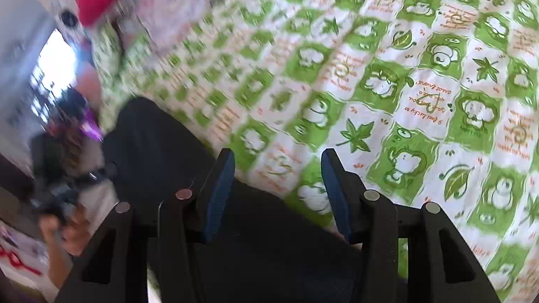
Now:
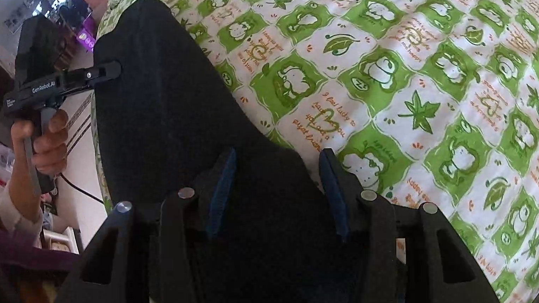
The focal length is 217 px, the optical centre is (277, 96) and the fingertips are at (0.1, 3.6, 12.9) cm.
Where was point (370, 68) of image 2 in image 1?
[307, 113]
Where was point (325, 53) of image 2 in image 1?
[272, 111]
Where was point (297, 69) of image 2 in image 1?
[253, 131]
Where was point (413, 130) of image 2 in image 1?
[352, 154]
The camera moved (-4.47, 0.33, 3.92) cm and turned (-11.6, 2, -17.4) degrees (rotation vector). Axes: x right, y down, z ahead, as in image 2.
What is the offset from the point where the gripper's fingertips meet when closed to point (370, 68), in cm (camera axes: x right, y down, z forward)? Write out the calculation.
Match in image 1: (307, 113)
Lens distortion: too large to triangulate
Depth by eye ≈ 13.8 cm
Right of the camera ≈ 6.4 cm
Down from the camera ≈ -2.0 cm
From the fingertips = (right, down, depth) − fingertips = (6.4, -2.0, 13.8) − (0.1, 3.6, 12.9) = (6.3, -5.6, 0.9) cm
Is that point where the fingertips would close? no
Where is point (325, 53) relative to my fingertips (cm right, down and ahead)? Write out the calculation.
Match in image 1: (272, 111)
Lens distortion: small
Corrected for the turn = (272, 111) rotated by (11.6, -2, 17.4) degrees = (267, 64)
Disparity in x = 267 − 325 = -58 px
Pixels from centre = 267 − 277 = -10 px
Depth = (focal length × move right − pixels from centre × move ahead) ÷ disparity = (217 × (-4.47) − (-10) × 3.92) ÷ (-58) = (-969.99 − (-39.2)) ÷ (-58) = -930.79 ÷ (-58) = 16.0 cm
Right of the camera ≈ 3.7 cm
Down from the camera ≈ -3.3 cm
From the fingertips = (right, down, depth) − fingertips = (3.7, -3.3, 16.0) − (0.1, 3.6, 12.9) = (3.6, -6.9, 3.1) cm
Is that point where the fingertips would close? no
